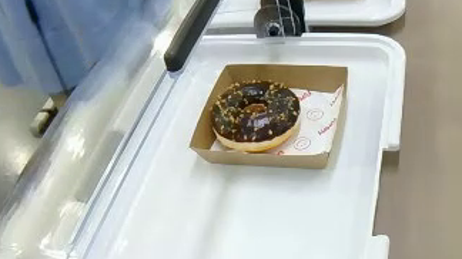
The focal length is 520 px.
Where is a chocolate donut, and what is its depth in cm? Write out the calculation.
Location: (257, 113)
Opposite edges: (211, 116), (298, 116)
Size in pixels = 298 - 211 = 87 px
Physical size ≈ 9.0 cm
Distance from the camera = focal length × physical size / size in pixels = 520 × 9.0 / 87 = 53.8 cm
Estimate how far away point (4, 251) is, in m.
0.277
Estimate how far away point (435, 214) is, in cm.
44.9
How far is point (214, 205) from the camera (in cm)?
48.8
